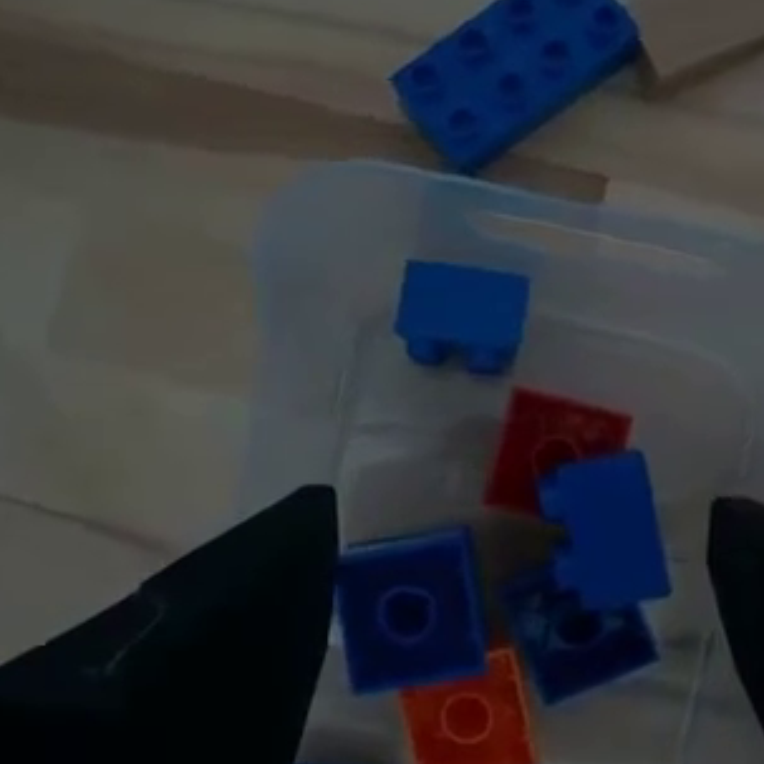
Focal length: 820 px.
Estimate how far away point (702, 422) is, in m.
0.238
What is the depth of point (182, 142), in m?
0.250
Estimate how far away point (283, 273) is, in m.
0.246
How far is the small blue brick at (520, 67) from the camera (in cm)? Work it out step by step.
True span: about 3.4 cm
Endpoints: (481, 13), (553, 114)
Span in the image = sqrt((553 - 481)^2 + (114 - 13)^2) = 124 px
Depth = focal length * true span / span in the image = 820 * 3.4 / 124 = 22.5 cm
